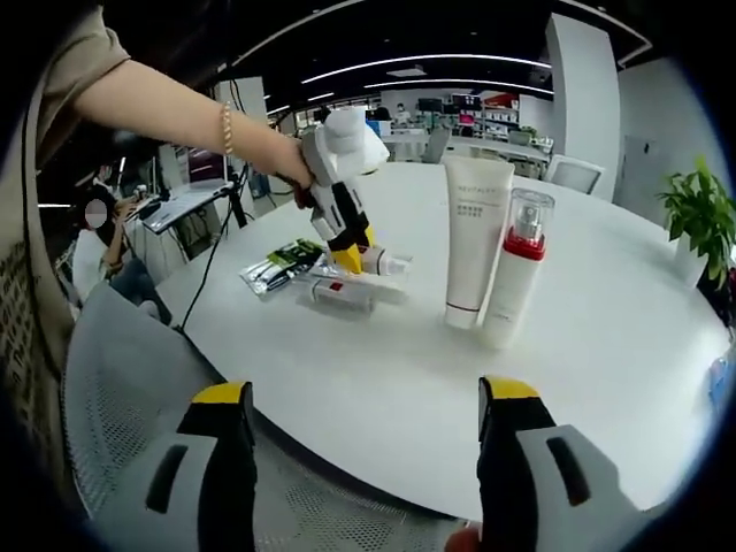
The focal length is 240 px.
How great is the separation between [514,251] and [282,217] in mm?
599

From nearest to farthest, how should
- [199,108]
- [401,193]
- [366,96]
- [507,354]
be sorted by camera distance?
[199,108] < [507,354] < [401,193] < [366,96]

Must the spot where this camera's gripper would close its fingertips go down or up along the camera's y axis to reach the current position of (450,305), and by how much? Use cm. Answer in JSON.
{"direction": "up", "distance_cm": 2.3}

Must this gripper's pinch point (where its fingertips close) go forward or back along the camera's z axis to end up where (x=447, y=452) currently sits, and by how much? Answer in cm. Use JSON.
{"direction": "forward", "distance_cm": 2.5}

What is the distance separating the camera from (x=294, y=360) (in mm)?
252

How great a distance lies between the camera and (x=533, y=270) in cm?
16.5

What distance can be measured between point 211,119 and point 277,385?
28.2cm

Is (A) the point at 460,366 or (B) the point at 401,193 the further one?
(B) the point at 401,193

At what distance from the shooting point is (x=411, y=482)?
13.6 cm

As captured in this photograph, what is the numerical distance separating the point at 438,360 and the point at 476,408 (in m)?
0.067

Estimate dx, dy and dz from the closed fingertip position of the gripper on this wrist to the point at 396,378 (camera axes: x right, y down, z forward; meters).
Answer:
(0.019, 0.046, 0.095)

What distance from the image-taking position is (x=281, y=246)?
0.487m

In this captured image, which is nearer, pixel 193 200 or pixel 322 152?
pixel 322 152

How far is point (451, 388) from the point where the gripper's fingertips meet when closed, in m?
0.117

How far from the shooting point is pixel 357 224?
1.031ft

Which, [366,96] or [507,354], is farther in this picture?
[366,96]

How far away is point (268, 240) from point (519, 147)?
299.3 centimetres

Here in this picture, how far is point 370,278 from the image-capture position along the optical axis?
0.363m

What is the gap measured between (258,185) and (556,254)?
13.304ft

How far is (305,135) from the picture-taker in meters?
0.218

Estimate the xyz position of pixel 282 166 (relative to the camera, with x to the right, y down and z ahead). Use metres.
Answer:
(-0.087, -0.116, 0.226)

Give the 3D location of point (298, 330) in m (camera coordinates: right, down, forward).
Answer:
(-0.084, 0.068, 0.290)

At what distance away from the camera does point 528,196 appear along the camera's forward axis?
15.5 centimetres

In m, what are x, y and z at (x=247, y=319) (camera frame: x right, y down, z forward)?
(-0.169, 0.062, 0.316)

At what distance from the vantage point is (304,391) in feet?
0.720

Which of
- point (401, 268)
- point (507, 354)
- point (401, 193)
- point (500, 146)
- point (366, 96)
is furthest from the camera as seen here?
point (366, 96)

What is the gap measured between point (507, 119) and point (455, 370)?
589.2 cm
